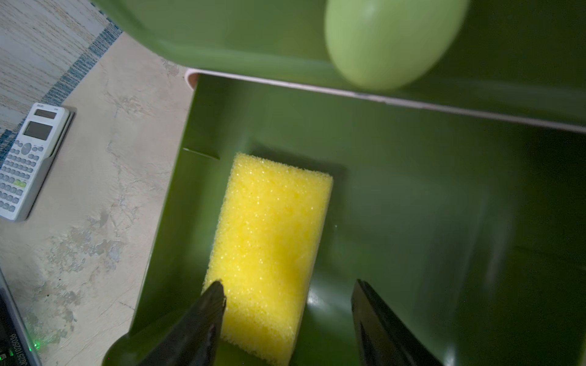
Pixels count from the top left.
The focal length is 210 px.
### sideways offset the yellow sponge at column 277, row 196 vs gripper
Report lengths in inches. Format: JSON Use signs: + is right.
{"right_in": -0.3}

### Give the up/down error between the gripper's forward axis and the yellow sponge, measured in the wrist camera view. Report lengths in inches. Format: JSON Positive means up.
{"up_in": 0.8}

